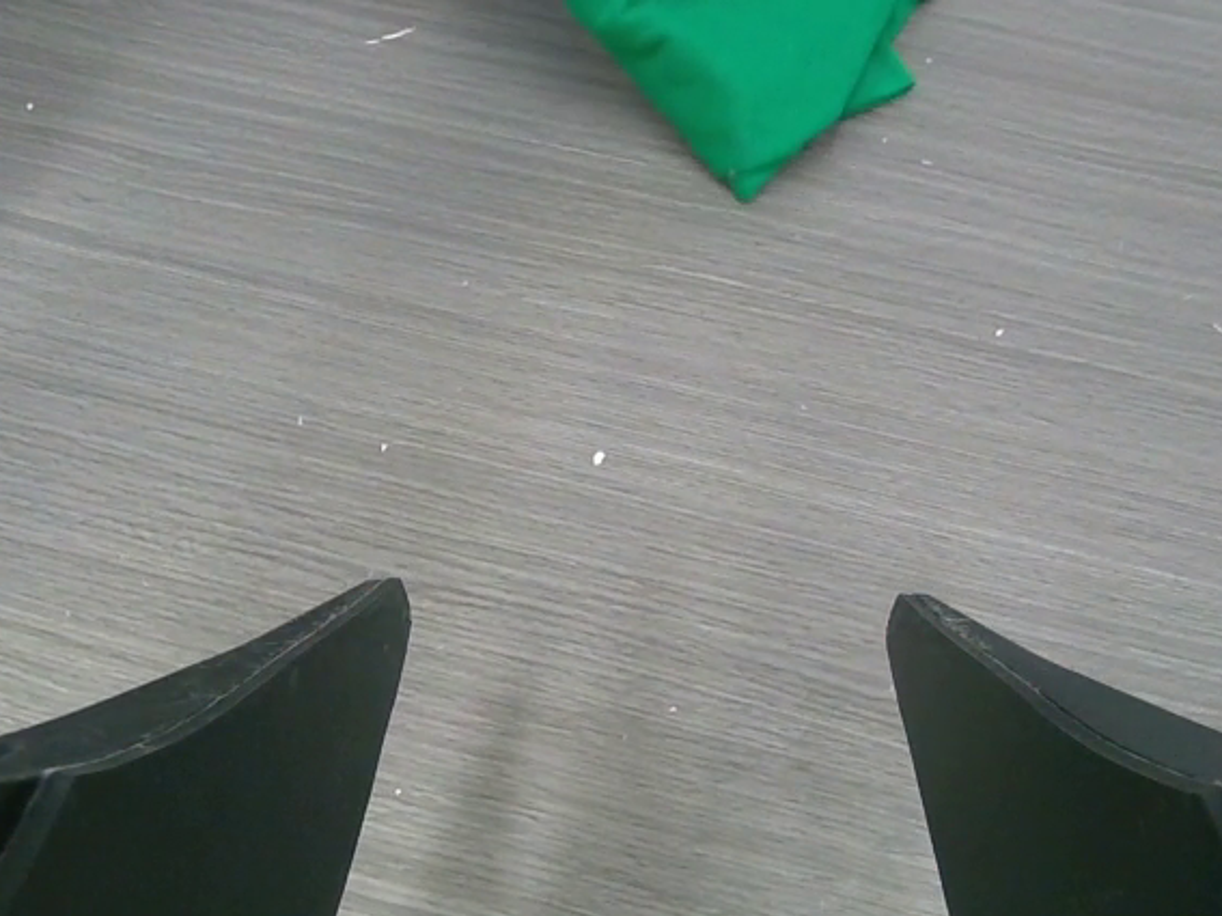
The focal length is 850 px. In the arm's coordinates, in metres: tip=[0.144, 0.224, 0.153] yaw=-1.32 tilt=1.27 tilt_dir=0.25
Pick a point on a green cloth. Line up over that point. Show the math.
Green cloth: pixel (751, 76)
Going straight down, the gripper lands at: (653, 735)
Offset right in the image ≈ 0.040 m
Offset up in the image ≈ 0.264 m
Image right, in the arm's axes = (cos(yaw), sin(yaw)) = (cos(-1.32), sin(-1.32)) = (0.248, -0.969)
Image up, in the arm's axes = (-sin(yaw), cos(yaw)) = (0.969, 0.248)
Move = offset right * image right + offset up * image up = 0.040 * (0.248, -0.969) + 0.264 * (0.969, 0.248) = (0.266, 0.027) m
Target = tip + move = (0.144, 0.224) + (0.266, 0.027) = (0.410, 0.251) m
Distance to move = sqrt(0.266^2 + 0.027^2) = 0.267 m
Already lined up (within 0.02 m)? 0.267 >= 0.02, so no
